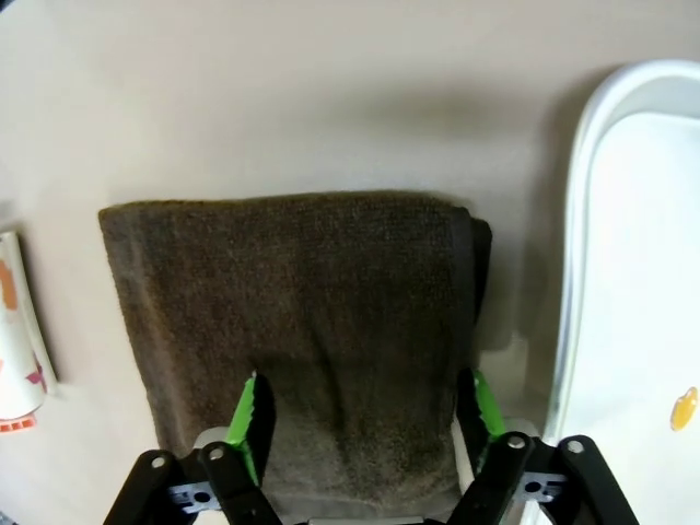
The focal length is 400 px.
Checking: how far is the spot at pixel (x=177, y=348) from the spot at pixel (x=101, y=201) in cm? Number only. 7.9
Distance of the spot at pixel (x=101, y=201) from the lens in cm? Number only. 16.2
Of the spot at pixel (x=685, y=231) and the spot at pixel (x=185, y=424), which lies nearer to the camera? spot at pixel (x=685, y=231)
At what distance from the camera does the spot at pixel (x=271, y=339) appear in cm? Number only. 15.7
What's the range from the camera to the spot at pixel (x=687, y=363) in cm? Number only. 12.9
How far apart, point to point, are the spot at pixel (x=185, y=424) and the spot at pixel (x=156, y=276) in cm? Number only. 7.8
